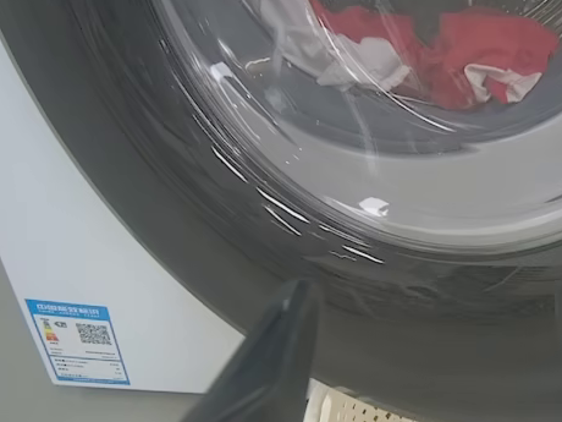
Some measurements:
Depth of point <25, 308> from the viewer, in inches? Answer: 23.1
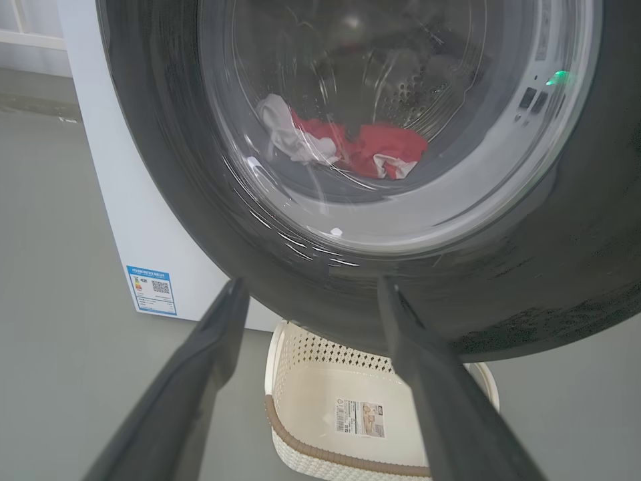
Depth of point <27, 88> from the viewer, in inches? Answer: 43.0
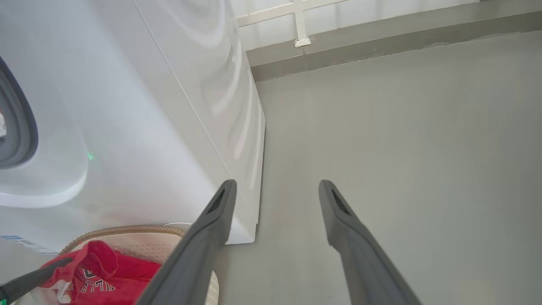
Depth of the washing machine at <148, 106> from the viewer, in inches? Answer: 7.9
